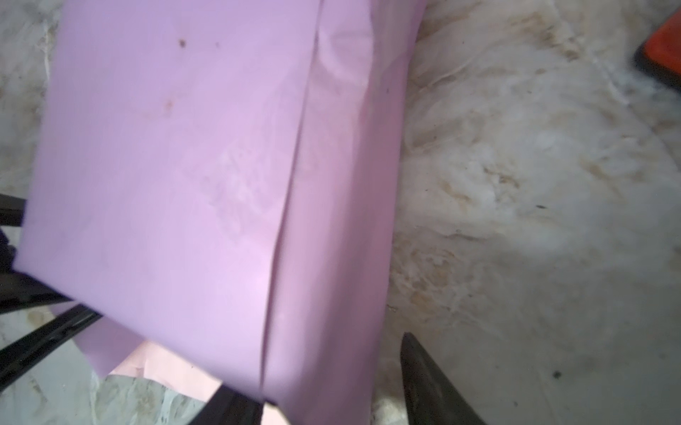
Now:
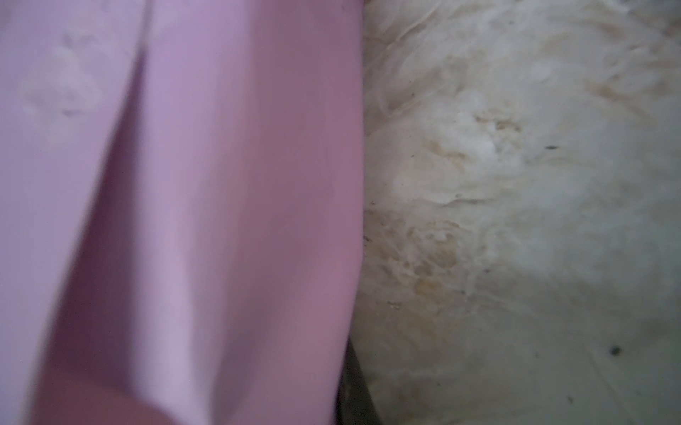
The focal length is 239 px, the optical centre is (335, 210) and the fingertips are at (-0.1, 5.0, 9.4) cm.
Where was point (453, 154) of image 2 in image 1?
[460, 196]
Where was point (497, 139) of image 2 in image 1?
[498, 191]
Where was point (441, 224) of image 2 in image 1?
[440, 251]
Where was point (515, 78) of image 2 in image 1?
[523, 141]
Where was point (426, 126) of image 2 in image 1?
[441, 167]
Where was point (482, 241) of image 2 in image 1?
[471, 271]
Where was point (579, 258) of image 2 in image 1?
[545, 300]
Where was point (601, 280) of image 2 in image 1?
[558, 320]
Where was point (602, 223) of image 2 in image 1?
[568, 276]
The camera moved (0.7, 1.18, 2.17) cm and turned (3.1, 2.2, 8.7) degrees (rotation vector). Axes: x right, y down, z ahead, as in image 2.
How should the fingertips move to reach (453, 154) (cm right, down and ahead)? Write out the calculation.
In image 1: (460, 196)
Lens distortion: small
With the camera's turn undone = (460, 196) rotated by (-3.1, -2.2, -8.7) degrees = (446, 191)
Disparity in y = 191 − 154 = 37 px
Pixels from centre = 191 − 210 = -19 px
Depth = (focal length × move down − pixels from centre × move ahead) / disparity = (239 × 1.18 − (-19) × 2.17) / 37 = (282.02 − (-41.23)) / 37 = 323.25 / 37 = 8.7 cm
Right of the camera = (x − centre x) × depth / focal length = (453 − 335) × 8.7 / 239 = 4.3 cm
Down from the camera = (y − centre y) × depth / focal length = (154 − 210) × 8.7 / 239 = -2.0 cm
From the fingertips = (right, down, depth) − fingertips = (4.3, -2.0, 8.7) − (-0.1, 5.0, 9.4) = (4.4, -7.0, -0.7) cm
Between the fingers? no
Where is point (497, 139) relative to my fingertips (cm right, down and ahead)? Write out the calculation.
In image 1: (498, 191)
Lens distortion: small
With the camera's turn undone = (498, 191) rotated by (-3.1, -2.2, -8.7) degrees = (480, 181)
Disparity in y = 181 − 139 = 42 px
Pixels from centre = 181 − 210 = -29 px
Depth = (focal length × move down − pixels from centre × move ahead) / disparity = (239 × 1.18 − (-29) × 2.17) / 42 = (282.02 − (-62.93)) / 42 = 344.95 / 42 = 8.2 cm
Right of the camera = (x − centre x) × depth / focal length = (497 − 335) × 8.2 / 239 = 5.6 cm
Down from the camera = (y − centre y) × depth / focal length = (139 − 210) × 8.2 / 239 = -2.4 cm
From the fingertips = (right, down, depth) − fingertips = (5.6, -2.4, 8.2) − (-0.1, 5.0, 9.4) = (5.7, -7.4, -1.2) cm
Between the fingers? no
